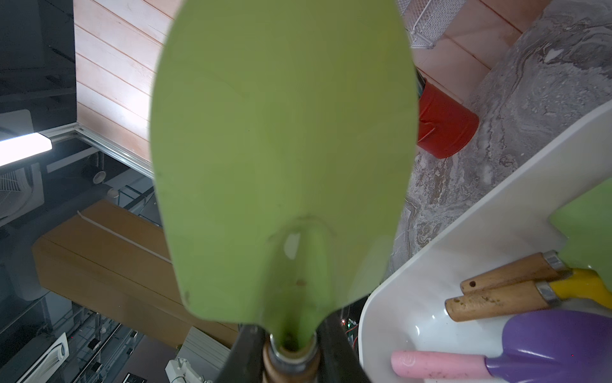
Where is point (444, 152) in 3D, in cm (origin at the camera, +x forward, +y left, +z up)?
(37.8, -26.8, 6.0)

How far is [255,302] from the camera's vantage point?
6.2 cm

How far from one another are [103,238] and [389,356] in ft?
9.122

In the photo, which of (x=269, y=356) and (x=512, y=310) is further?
(x=512, y=310)

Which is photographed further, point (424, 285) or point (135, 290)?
point (135, 290)

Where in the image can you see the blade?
(281, 149)

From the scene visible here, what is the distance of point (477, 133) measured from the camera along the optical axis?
0.348 metres

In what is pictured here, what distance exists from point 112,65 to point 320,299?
0.822 m

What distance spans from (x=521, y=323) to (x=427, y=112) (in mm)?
280

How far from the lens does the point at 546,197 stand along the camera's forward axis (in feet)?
0.643

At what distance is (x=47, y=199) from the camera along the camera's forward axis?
75.12 inches

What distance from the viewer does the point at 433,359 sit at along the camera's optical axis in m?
0.231

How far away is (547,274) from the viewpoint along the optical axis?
184 mm

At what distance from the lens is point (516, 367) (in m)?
0.179

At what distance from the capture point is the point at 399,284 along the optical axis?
27.4 centimetres

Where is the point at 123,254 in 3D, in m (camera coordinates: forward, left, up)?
(2.111, 1.681, -0.606)

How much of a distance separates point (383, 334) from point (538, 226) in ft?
0.662

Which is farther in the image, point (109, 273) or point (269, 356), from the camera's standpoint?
point (109, 273)
